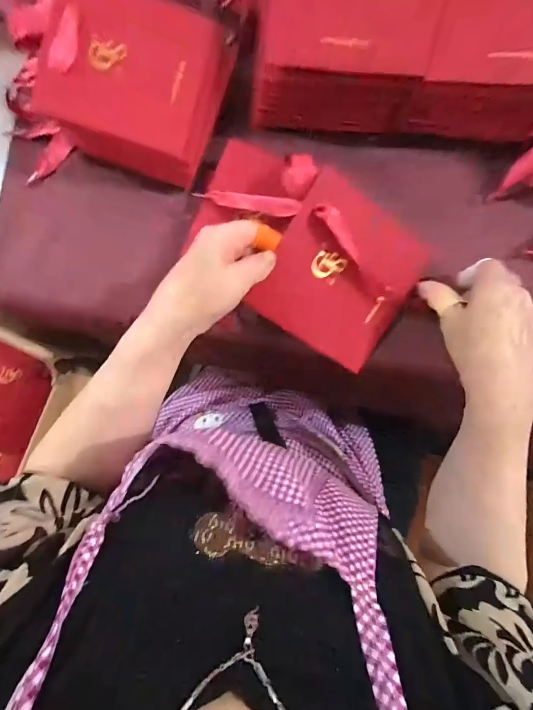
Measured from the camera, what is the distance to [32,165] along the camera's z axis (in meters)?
0.412

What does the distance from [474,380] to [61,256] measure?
446 millimetres

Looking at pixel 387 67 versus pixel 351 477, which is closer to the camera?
pixel 387 67

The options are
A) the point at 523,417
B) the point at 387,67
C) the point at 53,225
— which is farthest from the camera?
the point at 53,225

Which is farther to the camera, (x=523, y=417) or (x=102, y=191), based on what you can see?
(x=102, y=191)

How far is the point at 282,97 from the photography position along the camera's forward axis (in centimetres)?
35.5

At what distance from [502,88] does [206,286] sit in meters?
0.329

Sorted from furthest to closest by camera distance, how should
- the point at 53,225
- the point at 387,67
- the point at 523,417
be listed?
the point at 53,225, the point at 387,67, the point at 523,417

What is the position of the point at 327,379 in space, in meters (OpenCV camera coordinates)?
(0.126, 0.050, 0.745)

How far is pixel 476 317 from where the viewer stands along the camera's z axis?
301 millimetres

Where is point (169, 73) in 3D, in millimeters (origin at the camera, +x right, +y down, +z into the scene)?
(-94, -274, 350)

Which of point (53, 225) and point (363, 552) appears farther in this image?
point (53, 225)

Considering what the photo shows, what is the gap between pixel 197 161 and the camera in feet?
1.221

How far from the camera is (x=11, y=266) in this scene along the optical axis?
40.8 cm

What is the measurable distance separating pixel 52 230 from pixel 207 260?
250mm

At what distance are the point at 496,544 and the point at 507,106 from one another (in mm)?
397

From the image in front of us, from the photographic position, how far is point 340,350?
0.357 m

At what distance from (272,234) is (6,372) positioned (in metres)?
0.569

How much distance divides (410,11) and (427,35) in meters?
0.028

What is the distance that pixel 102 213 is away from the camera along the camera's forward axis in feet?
1.355

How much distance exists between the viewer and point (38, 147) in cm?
41.4

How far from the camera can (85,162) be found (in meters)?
0.402

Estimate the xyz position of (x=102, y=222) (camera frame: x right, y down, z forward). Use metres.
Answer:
(-0.189, -0.153, 0.416)
